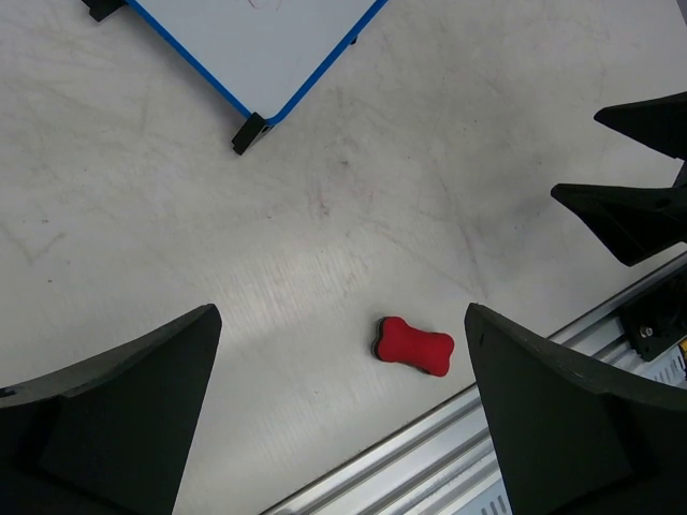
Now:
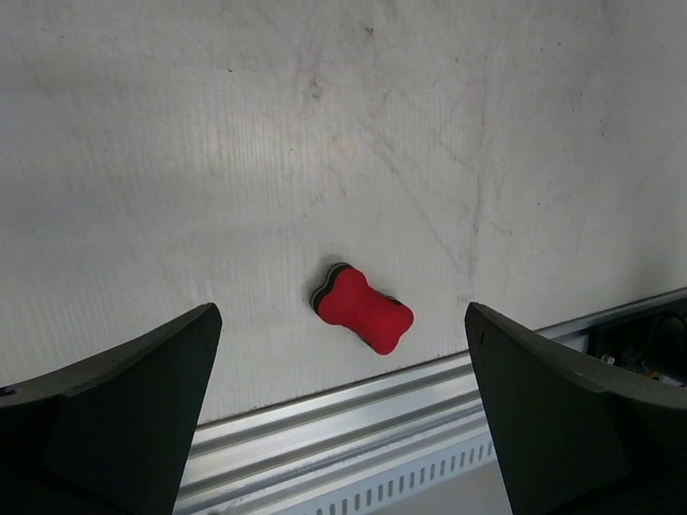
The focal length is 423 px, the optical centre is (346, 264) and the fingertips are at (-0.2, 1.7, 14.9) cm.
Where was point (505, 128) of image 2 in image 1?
[463, 185]
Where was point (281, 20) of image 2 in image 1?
[290, 178]
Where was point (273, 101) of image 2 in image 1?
[300, 226]
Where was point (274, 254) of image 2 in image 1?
[334, 326]
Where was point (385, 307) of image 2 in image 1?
[428, 339]
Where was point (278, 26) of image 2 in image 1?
[289, 182]
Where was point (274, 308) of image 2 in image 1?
[347, 365]
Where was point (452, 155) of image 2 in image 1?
[433, 217]
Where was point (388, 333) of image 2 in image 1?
[438, 358]
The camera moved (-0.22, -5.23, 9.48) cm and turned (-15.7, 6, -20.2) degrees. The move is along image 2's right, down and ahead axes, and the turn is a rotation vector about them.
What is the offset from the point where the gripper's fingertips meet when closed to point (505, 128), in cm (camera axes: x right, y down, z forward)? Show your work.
In image 1: (463, 185)
Lens distortion: small
With the camera's turn undone = (463, 185) rotated by (15.7, -6, 20.2) degrees = (466, 104)
Disparity in x = 466 - 505 = -39 px
Pixels from centre = 466 - 346 = 120 px
Depth = (focal length * move right - pixels from centre * move ahead) / disparity = (423 * (-0.22) - 120 * 9.48) / (-39) = (-93.06 - 1137.6) / (-39) = -1230.66 / (-39) = 31.6 cm
Right of the camera ~ 12.0 cm
Down from the camera ~ -10.2 cm
Offset = (right, down, depth) - fingertips = (12.0, -10.2, 31.6) - (-0.2, 1.7, 14.9) = (12.2, -11.9, 16.7) cm
Would closing now pinch that exact spot? no
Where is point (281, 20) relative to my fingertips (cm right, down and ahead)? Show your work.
In image 1: (290, 178)
Lens distortion: small, but there's too little parallax to triangulate reliably
Depth by eye ~ 23.0 cm
Right of the camera = (x - centre x) * depth / focal length = (281 - 346) * 23.0 / 423 = -3.5 cm
Down from the camera = (y - centre y) * depth / focal length = (20 - 264) * 23.0 / 423 = -13.3 cm
Offset = (right, down, depth) - fingertips = (-3.5, -13.3, 23.0) - (-0.2, 1.7, 14.9) = (-3.3, -15.0, 8.1) cm
Would closing now pinch that exact spot? no
